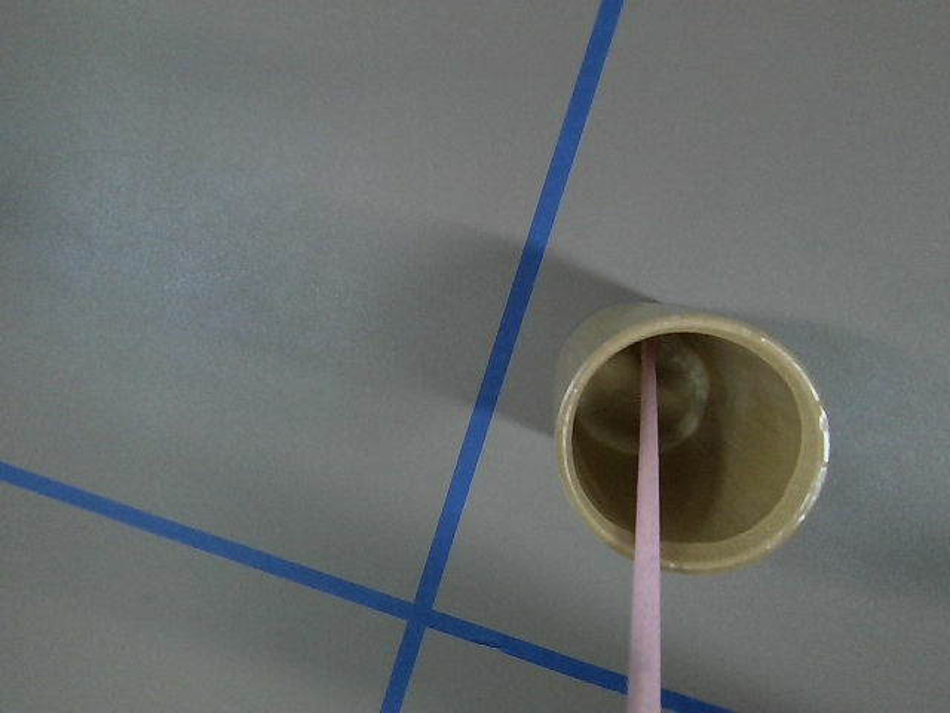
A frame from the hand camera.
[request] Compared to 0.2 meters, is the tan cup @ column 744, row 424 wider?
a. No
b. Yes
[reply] a.
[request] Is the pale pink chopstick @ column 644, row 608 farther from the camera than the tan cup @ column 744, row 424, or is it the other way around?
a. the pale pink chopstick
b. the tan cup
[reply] b.
